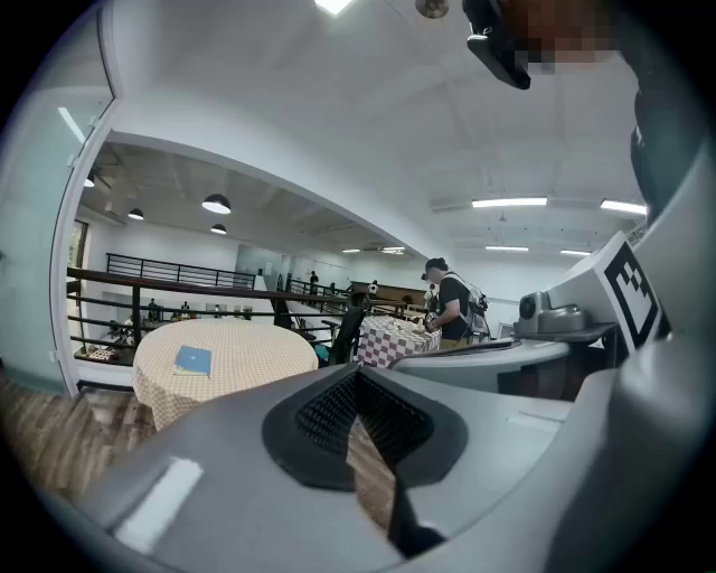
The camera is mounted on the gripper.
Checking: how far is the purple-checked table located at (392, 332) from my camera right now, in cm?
It's about 188.2 cm away.
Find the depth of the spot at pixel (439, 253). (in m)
5.090 m.
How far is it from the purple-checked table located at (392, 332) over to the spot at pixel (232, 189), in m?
About 6.518 m, straight-line.
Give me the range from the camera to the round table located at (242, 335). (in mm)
Estimated at 1008 mm.
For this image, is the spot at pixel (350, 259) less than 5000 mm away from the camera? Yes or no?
no
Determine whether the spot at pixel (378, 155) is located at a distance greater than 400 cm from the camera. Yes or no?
no
